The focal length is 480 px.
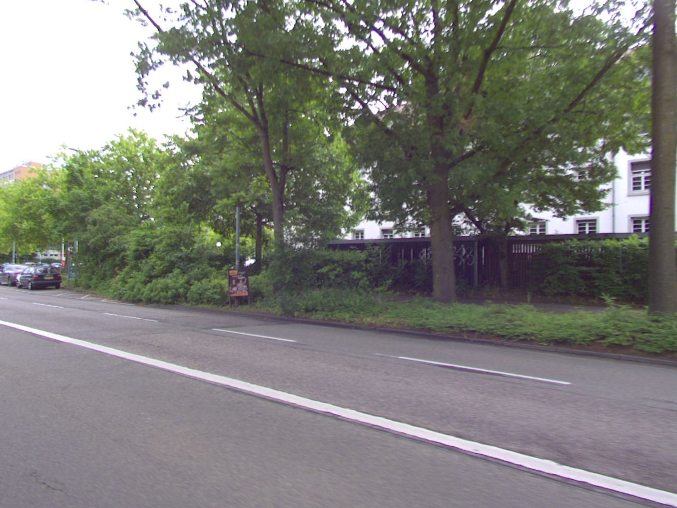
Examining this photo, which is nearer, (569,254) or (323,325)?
(323,325)

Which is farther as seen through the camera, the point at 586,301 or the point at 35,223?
the point at 35,223

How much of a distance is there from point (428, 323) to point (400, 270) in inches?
408

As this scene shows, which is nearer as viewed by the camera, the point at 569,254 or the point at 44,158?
the point at 569,254

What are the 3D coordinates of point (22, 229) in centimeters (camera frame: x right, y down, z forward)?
(-2747, -206, 4063)

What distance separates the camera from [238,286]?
620 inches

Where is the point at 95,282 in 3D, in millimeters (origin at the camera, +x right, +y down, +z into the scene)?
(-12952, 1496, 25146)

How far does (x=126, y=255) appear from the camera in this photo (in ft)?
74.9

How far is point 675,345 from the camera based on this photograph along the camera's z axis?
8.27 metres

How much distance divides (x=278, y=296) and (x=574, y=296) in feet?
34.6

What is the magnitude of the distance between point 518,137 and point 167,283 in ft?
42.6

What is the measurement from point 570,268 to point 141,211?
97.2ft

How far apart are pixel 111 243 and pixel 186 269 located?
730 cm

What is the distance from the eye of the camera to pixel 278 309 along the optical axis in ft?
49.5

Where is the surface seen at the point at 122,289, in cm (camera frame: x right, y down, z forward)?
(-1005, 163, 2192)

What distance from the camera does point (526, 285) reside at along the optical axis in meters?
20.5

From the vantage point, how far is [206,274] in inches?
730

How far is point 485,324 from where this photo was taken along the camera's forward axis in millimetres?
10362

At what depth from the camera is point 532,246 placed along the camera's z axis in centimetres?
2026

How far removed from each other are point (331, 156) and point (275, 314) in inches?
555

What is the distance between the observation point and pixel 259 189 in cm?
2001

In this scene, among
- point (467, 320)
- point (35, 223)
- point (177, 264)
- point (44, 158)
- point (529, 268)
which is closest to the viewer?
point (467, 320)

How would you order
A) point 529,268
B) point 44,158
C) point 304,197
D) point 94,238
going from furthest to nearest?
point 44,158, point 304,197, point 94,238, point 529,268
